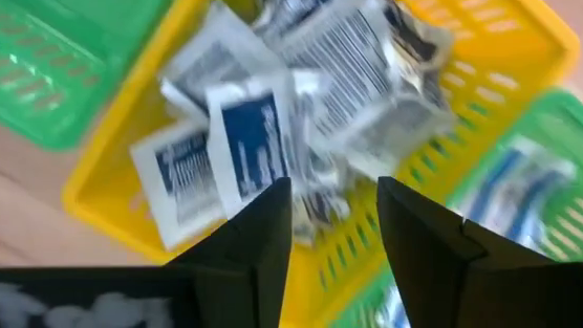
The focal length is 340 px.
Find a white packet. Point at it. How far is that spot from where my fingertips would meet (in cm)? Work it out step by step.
Where the fingertips would meet: pixel (343, 197), depth ≈ 10.9 cm
White packet: pixel (170, 156), depth ≈ 11.9 cm
Ahead = object depth − fingertip depth = 11.9 − 10.9 = 1.0 cm
Right of the fingertips ≈ -5.9 cm
Down from the fingertips ≈ -1.2 cm
Total distance = √(ahead² + right² + down²) = √(1.0² + (-5.9)² + (-1.2)²) = 6.1 cm
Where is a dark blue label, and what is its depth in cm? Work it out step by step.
Pixel: (250, 117)
Edges: (231, 151), (280, 140)
Size in the image = √((280 − 231)² + (151 − 140)²) = 50 px
True size ≈ 1.7 cm
Distance from the camera = focal length × true size ÷ size in the image = 340 × 1.7 ÷ 50 = 11.6 cm
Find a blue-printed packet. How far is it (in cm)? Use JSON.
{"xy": [503, 203], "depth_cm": 16.4}
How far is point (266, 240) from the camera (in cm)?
6.8
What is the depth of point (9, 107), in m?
0.113
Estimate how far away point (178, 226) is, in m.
0.127
